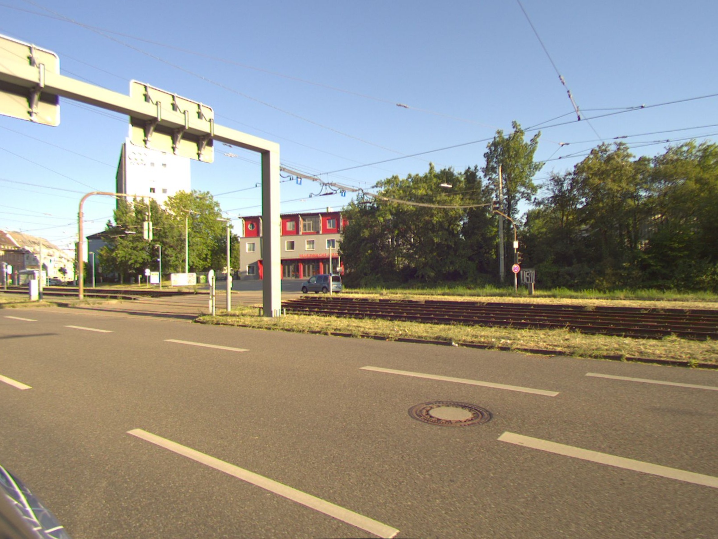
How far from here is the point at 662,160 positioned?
39.1 m

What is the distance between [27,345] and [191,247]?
7331cm

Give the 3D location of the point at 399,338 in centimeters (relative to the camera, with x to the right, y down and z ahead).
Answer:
(99, 161, 1076)

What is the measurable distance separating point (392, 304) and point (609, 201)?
20.5m

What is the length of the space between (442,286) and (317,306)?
20094 mm

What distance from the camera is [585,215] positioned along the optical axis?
34873 mm

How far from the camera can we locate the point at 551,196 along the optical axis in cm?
3814

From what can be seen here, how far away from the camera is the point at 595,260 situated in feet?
123

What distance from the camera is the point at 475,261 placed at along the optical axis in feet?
148

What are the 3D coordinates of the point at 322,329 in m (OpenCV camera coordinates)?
(-1.00, 1.60, 12.42)

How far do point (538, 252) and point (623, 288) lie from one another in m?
11.8

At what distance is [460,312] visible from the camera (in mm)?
18171

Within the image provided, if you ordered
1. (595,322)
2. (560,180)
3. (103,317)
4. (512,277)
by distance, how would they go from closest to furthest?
(595,322) → (103,317) → (560,180) → (512,277)

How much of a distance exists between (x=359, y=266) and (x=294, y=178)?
26.4m

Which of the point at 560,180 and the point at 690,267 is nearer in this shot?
the point at 690,267

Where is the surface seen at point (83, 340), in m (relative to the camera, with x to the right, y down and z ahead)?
(-6.33, 1.59, 10.51)

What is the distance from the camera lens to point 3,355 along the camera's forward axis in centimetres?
854

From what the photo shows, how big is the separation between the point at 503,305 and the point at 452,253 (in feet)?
71.1

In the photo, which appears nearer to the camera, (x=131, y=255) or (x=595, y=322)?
(x=595, y=322)

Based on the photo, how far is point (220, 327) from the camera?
14235 millimetres

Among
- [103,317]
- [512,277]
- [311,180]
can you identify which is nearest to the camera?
[103,317]

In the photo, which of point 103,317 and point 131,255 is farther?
point 131,255

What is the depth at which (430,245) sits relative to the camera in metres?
44.9
